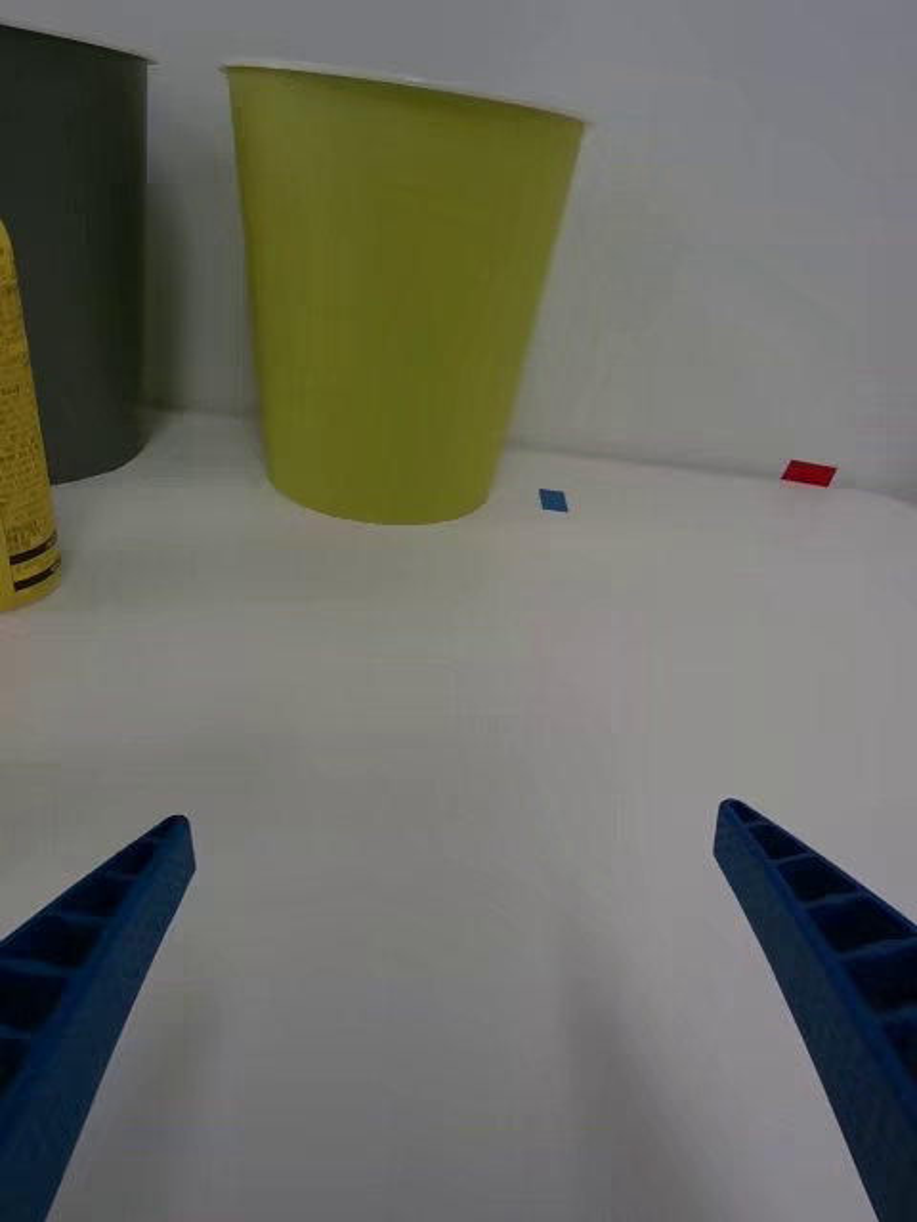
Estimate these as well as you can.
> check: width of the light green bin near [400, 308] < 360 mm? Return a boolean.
true
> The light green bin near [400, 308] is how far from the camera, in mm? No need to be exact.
397 mm
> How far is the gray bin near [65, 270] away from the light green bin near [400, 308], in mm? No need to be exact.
181 mm
